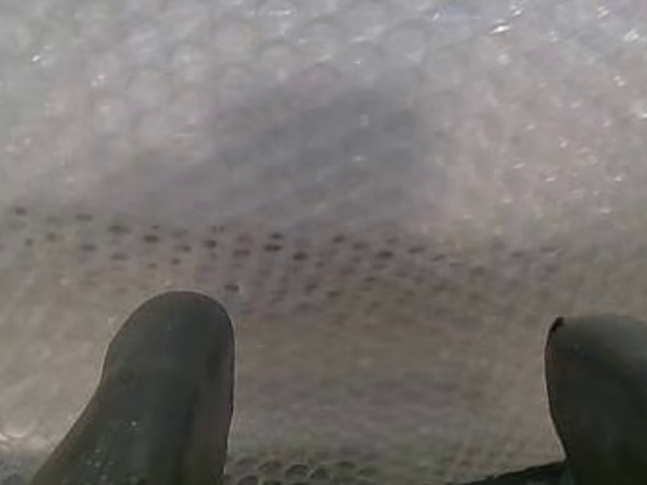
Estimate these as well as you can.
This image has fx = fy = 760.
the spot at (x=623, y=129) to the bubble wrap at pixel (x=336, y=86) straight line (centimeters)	7
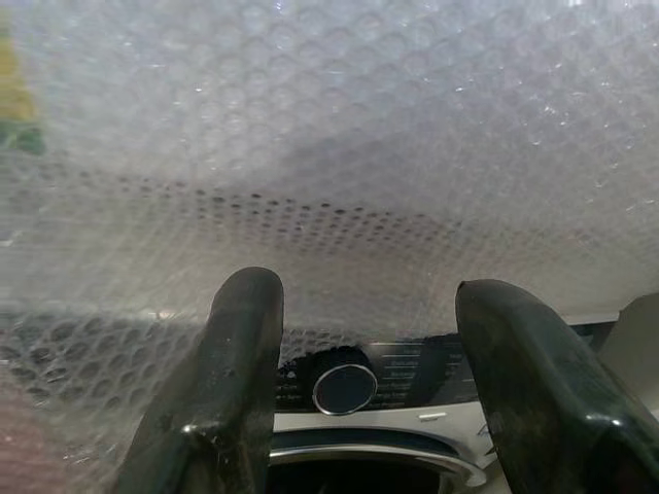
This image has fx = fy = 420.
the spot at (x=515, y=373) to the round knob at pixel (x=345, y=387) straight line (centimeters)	26
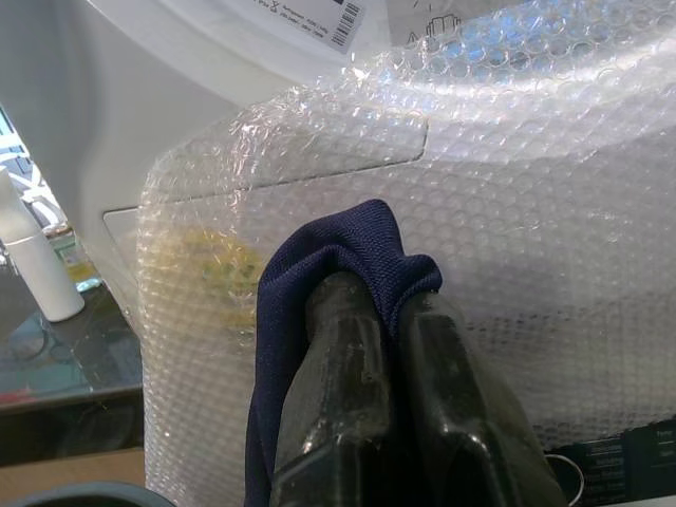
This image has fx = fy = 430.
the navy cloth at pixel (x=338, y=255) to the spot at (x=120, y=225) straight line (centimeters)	18
